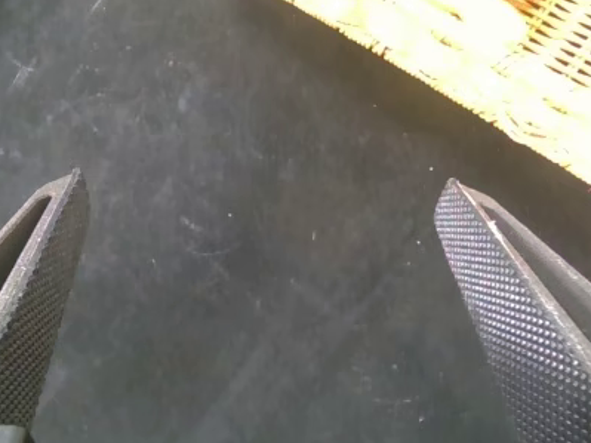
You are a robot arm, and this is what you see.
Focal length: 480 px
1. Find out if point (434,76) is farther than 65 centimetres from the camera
nope
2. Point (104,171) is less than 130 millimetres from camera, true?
nope
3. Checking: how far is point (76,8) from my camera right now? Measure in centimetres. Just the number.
30.6
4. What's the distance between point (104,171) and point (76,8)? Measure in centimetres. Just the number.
11.6
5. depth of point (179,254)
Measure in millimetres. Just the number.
285
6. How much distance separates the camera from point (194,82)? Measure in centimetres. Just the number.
29.3
